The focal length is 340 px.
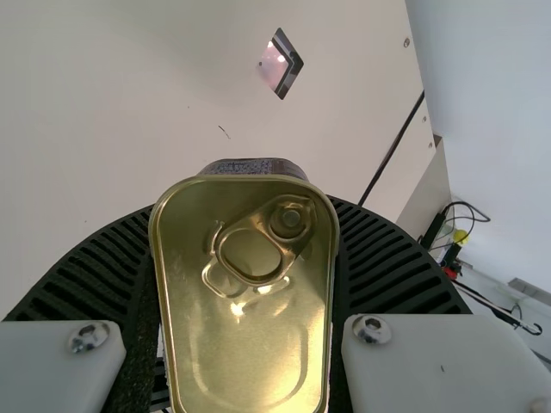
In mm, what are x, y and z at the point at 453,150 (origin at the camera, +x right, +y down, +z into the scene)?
(525, -151, 987)

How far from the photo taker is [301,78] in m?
0.401

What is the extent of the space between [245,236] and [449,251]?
2.377m

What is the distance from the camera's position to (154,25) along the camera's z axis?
254 millimetres

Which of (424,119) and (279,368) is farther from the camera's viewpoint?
(424,119)

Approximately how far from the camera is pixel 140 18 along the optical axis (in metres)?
0.245

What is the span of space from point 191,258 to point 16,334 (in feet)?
0.150

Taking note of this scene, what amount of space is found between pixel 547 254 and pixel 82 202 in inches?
69.09

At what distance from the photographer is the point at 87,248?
96 mm

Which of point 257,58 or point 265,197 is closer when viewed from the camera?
point 265,197

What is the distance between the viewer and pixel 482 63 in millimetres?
598

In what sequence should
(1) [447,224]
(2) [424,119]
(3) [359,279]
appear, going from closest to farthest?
(3) [359,279], (2) [424,119], (1) [447,224]

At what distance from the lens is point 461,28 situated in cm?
54.9

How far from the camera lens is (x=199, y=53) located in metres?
0.291

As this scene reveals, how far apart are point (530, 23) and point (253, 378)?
615 millimetres

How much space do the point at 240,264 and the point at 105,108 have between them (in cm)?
21.1

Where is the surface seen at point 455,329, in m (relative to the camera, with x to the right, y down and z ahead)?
(0.035, 0.025, 0.066)

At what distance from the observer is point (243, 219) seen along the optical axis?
0.102m

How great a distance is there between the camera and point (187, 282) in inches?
4.09

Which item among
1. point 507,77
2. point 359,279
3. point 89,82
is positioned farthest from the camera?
point 507,77

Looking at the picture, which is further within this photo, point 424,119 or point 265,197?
point 424,119

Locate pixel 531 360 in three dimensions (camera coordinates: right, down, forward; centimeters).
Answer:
(4.6, 2.9, 6.0)

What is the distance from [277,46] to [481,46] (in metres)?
0.418
